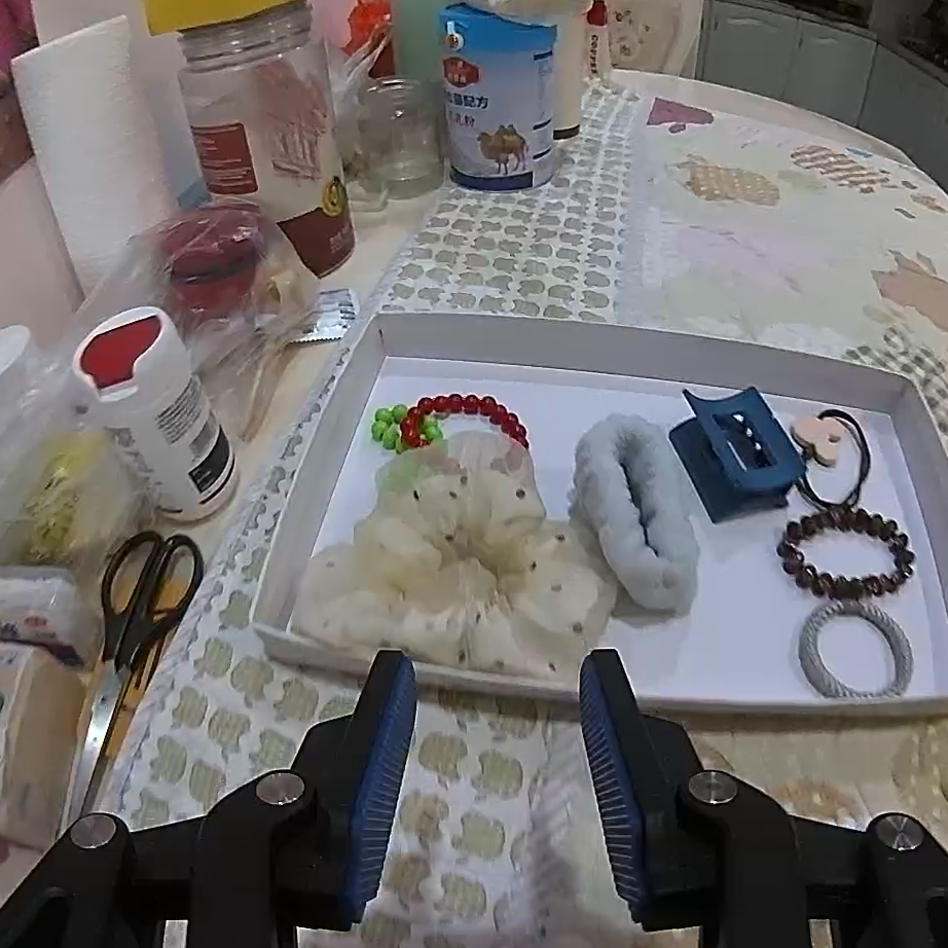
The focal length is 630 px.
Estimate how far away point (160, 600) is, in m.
0.282
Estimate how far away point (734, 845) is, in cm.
6.6
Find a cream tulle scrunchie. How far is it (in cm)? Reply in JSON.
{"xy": [457, 570], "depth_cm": 25.7}
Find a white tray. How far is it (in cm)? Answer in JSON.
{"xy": [564, 374], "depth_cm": 36.8}
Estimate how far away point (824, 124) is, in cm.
72.3
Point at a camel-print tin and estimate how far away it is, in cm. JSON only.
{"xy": [497, 64], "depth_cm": 42.5}
